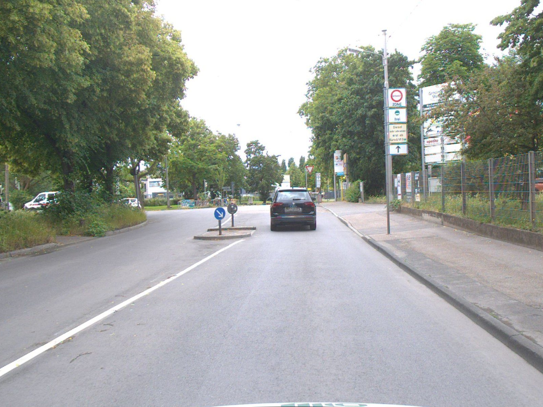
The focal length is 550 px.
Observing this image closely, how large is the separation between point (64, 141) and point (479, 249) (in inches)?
653

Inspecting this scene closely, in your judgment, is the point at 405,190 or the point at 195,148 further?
the point at 195,148

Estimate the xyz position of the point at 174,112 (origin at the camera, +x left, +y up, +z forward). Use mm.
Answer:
(5730, 5156, 32634)

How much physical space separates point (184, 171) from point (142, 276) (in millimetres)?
63222

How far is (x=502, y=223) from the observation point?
13323 mm

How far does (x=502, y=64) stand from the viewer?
13688 mm

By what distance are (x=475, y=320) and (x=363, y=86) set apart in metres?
38.1

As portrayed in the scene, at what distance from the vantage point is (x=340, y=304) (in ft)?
25.6

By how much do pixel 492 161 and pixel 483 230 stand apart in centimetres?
224

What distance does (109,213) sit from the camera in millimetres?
26208

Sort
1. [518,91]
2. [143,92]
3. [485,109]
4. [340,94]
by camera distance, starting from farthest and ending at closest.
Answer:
[340,94] > [143,92] > [518,91] > [485,109]

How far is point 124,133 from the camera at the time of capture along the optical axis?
34.5 metres

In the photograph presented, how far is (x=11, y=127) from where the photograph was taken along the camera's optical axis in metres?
21.9

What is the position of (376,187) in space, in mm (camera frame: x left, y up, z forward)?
(-9338, 1327, 48179)

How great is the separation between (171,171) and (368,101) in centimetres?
3792

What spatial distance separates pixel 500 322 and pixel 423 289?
9.10ft

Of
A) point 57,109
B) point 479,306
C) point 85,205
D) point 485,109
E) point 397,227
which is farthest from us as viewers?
point 85,205

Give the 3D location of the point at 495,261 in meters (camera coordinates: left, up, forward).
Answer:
(-4.28, -1.06, 10.30)

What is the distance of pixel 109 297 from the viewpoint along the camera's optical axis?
8.60 meters

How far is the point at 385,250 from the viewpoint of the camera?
13.9 metres

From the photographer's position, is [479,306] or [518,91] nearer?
[479,306]

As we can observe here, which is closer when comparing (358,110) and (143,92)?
(143,92)

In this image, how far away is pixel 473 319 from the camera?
6661mm
